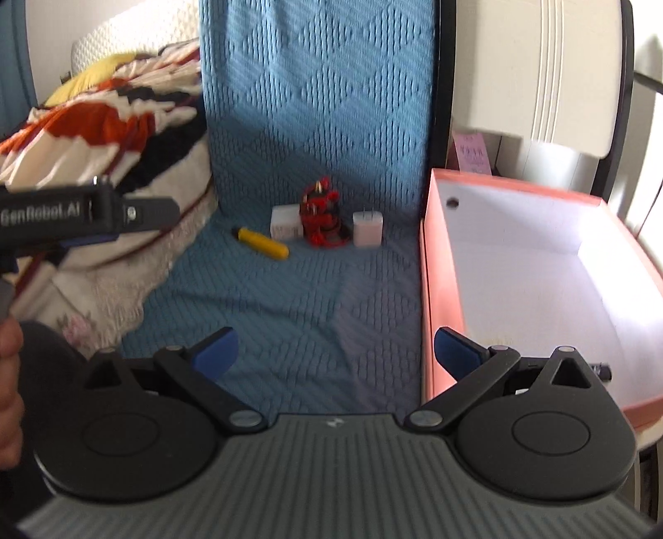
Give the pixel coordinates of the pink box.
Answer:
(427,290)

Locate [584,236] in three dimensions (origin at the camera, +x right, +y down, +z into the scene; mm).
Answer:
(397, -38, 375)

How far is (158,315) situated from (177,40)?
4.638ft

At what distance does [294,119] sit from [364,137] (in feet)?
0.337

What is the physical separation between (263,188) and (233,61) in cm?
20.7

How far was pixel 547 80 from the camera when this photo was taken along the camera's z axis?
0.920 ft

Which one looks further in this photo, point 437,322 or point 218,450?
point 437,322

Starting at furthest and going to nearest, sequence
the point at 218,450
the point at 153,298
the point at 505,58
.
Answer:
the point at 153,298, the point at 505,58, the point at 218,450

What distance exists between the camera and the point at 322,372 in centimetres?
32.0

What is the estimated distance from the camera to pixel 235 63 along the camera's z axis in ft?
1.173

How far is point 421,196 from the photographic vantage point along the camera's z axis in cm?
42.1

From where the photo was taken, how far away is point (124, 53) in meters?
1.010

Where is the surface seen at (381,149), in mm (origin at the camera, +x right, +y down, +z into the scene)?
(60, -153, 397)

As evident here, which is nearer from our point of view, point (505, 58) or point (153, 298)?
point (505, 58)

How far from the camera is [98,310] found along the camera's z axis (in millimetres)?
288

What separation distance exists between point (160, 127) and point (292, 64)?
0.232 meters

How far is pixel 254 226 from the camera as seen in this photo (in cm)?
49.4

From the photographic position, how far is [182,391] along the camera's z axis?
0.067 m
